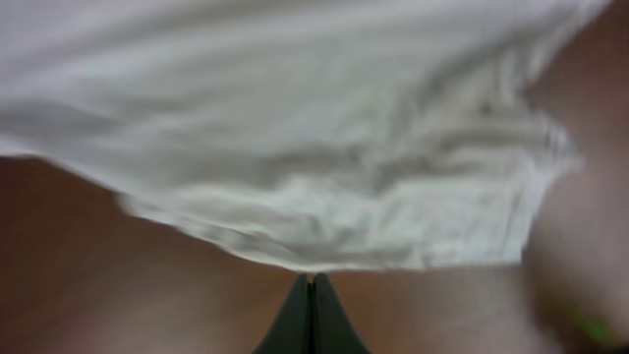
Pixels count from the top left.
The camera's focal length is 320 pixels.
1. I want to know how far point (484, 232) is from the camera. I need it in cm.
28.6 cm.
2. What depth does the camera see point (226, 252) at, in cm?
25.9 cm.
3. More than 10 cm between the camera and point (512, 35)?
Yes.
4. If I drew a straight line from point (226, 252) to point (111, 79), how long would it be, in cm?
15.0 cm.
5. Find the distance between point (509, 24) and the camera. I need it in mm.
239 mm.
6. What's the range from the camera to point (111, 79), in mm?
213 mm.
